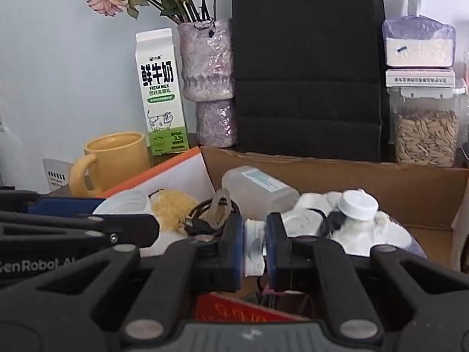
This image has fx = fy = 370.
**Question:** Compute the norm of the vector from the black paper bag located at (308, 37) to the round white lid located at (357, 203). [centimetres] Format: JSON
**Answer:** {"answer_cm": 36.1}

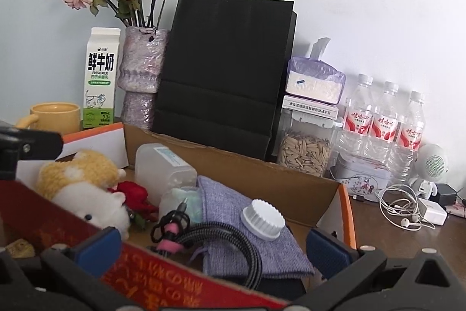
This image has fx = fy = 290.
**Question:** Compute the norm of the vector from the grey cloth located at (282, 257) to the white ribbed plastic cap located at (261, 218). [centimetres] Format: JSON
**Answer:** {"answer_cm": 3.7}

